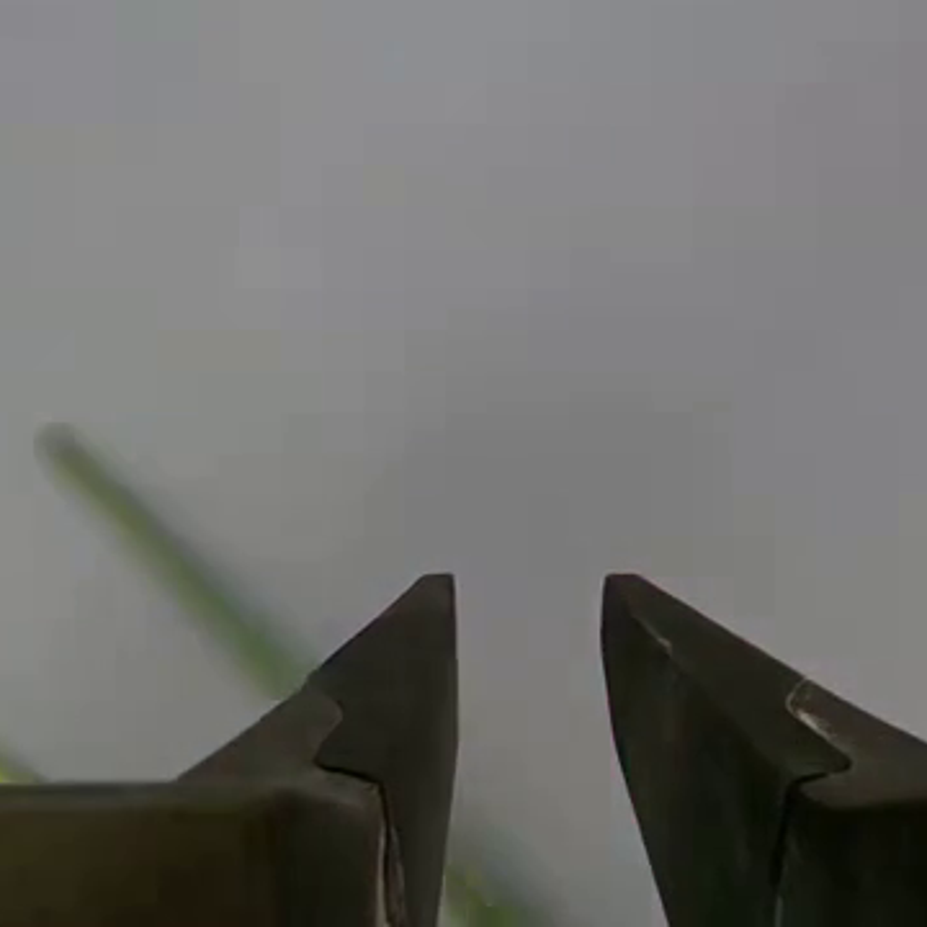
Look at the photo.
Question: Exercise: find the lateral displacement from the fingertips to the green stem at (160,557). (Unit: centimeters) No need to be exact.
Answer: Something like 7 centimeters to the left.

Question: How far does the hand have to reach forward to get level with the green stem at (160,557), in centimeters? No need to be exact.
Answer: Close to 6 centimeters.

